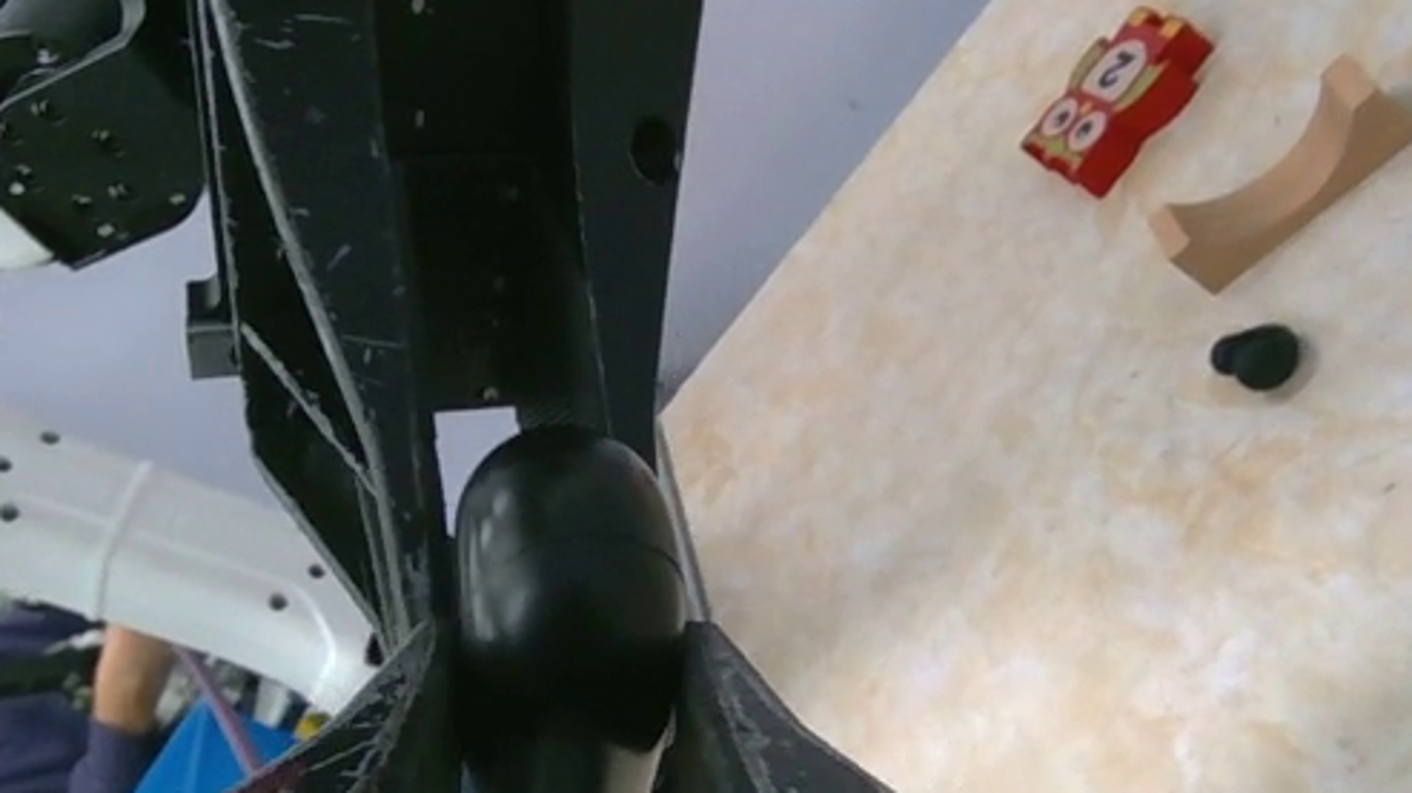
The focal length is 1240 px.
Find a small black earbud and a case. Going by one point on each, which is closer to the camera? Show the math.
Small black earbud: pixel (1255, 356), depth ≈ 37.5 cm
Case: pixel (562, 599), depth ≈ 12.6 cm
Compare the depths: 12.6 < 37.5
Closer: case
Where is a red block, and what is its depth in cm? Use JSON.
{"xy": [1118, 98], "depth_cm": 47.9}
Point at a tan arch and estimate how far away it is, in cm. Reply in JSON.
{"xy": [1284, 184], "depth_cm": 39.9}
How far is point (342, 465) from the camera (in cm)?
19.7
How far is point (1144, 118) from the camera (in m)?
0.48
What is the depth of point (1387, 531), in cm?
32.5
